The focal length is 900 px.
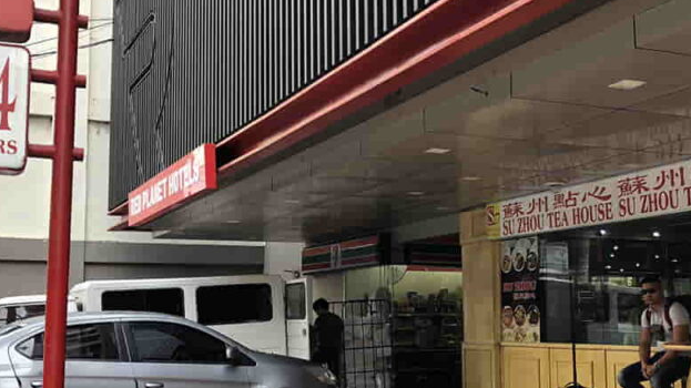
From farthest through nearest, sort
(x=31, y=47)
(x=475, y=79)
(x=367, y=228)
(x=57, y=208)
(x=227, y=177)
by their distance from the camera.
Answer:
(x=31, y=47), (x=367, y=228), (x=227, y=177), (x=57, y=208), (x=475, y=79)

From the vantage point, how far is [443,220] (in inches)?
503

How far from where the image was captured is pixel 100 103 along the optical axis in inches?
781

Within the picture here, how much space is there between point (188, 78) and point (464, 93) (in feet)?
20.7

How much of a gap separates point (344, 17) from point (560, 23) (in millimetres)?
2844

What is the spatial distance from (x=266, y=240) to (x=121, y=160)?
9.08 ft

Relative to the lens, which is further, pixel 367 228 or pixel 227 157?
pixel 367 228

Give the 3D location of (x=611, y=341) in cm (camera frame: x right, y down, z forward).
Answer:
(287, 159, 953)

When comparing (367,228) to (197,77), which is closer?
(197,77)

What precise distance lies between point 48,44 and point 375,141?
14.3 meters

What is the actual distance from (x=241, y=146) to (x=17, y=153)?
9.04ft

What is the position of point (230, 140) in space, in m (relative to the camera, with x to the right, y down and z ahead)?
(-1.22, -0.57, 9.73)

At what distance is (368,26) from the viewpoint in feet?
22.3

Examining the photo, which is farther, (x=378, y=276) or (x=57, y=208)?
(x=378, y=276)

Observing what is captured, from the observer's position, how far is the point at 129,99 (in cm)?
1505

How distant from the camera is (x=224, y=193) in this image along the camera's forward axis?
10.7 m

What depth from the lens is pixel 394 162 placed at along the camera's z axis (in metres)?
8.48

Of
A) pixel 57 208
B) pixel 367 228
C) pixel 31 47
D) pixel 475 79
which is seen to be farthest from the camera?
pixel 31 47

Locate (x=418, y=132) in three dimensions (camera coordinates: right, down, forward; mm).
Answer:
(585, -489, 7192)

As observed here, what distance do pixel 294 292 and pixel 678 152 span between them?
6.89 metres

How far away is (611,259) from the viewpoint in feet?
31.8

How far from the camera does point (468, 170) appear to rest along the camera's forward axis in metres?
8.90

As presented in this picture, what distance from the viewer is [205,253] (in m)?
19.8
